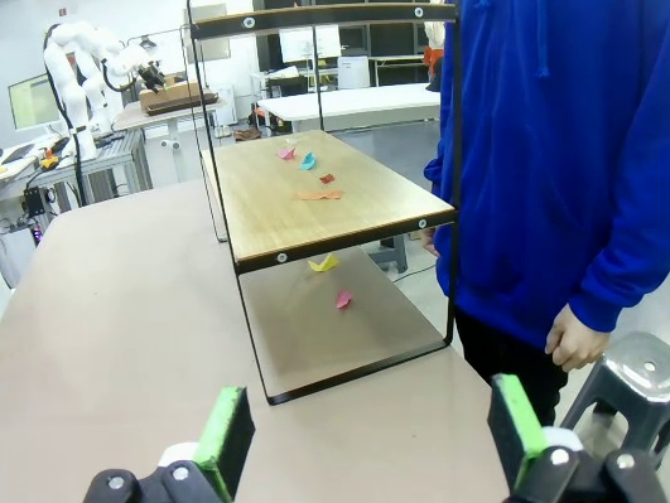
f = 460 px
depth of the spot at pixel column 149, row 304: 0.611 meters
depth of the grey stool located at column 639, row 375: 0.909 meters
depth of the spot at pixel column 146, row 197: 1.020 meters
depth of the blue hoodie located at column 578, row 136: 0.426 meters
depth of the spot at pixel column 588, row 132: 0.418 meters
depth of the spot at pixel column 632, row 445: 0.891 meters
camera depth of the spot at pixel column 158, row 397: 0.445 meters
